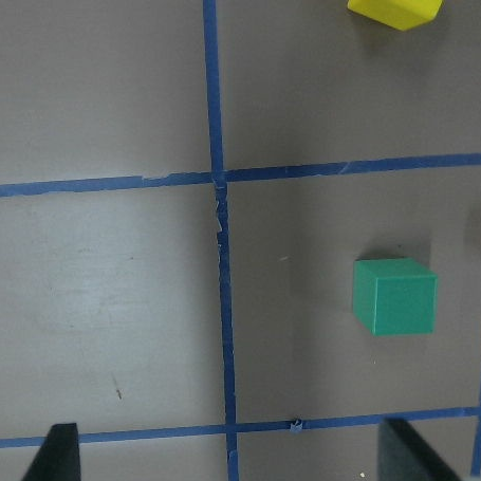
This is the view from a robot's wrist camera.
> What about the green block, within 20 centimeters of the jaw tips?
Nope.
